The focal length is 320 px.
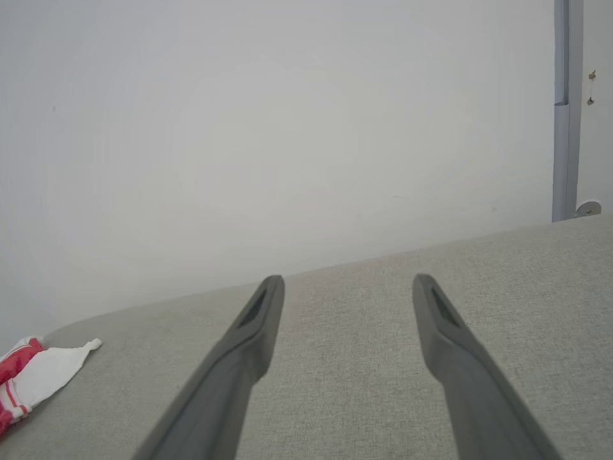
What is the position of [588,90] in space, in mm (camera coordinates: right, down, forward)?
(453, -226, 453)

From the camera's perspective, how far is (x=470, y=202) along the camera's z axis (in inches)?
20.52

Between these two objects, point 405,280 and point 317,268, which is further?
point 317,268

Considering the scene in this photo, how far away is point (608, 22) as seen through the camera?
0.407 m

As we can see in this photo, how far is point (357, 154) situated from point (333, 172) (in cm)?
5.2

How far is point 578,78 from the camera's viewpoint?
44.9cm

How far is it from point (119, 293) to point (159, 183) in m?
0.304

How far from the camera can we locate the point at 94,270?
0.711 m

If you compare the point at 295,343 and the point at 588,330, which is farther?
the point at 295,343

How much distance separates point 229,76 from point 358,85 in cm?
19.4

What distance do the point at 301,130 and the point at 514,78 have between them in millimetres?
325

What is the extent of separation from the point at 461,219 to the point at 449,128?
0.163 meters

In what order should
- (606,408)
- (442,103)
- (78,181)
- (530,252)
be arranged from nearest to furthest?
(606,408)
(530,252)
(442,103)
(78,181)

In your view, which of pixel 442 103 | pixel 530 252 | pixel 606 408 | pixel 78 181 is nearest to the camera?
pixel 606 408

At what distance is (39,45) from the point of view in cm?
49.3

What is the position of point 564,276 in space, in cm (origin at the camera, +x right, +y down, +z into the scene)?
(24.9, 4.5, 28.0)

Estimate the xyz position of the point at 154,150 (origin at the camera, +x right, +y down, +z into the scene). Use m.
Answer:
(-0.257, -0.135, 0.563)

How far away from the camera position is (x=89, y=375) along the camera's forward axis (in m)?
0.450

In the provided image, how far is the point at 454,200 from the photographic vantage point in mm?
524

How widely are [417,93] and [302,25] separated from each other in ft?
0.624

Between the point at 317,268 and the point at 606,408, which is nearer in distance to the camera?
the point at 606,408

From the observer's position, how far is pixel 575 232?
0.334 meters

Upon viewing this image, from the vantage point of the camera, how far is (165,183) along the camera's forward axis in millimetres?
592
